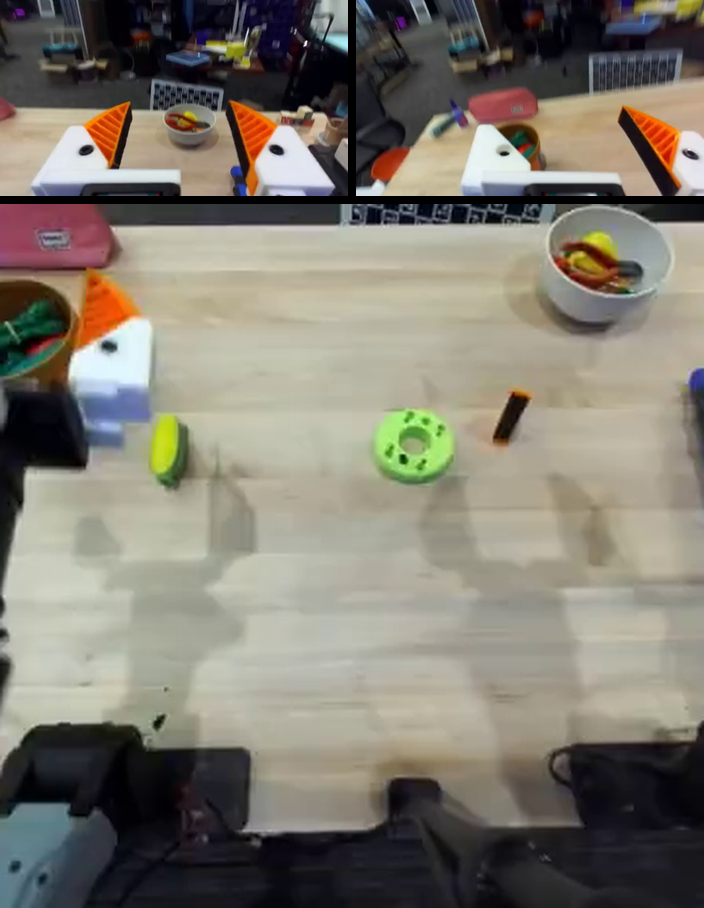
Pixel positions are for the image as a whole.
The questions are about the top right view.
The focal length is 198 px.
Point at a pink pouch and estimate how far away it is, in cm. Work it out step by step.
Pixel: (503, 104)
Edge pixels: (469, 110), (536, 100)
Apparent size = √((536 − 469)² + (110 − 100)²) = 68 px
Real size ≈ 23.3 cm
Depth = focal length × real size / apparent size = 198 × 23.3 / 68 = 67.8 cm
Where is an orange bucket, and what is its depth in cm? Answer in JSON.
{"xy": [521, 142], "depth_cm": 47.6}
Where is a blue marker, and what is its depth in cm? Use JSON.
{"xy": [456, 113], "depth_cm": 68.0}
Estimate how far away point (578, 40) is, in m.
2.22
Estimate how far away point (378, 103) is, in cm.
129.9
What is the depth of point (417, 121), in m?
2.43
